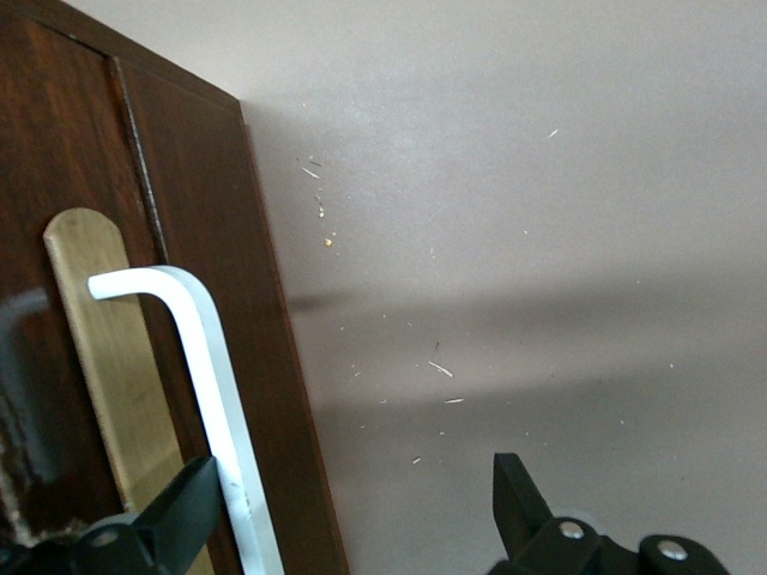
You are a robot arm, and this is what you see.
If we cropped this photo down to only its left half, would the part of the brass plate at (114, 359) still be in it?
=> Yes
Which half of the photo should I crop off to remove the white handle at (198, 371), right or left?
=> Left
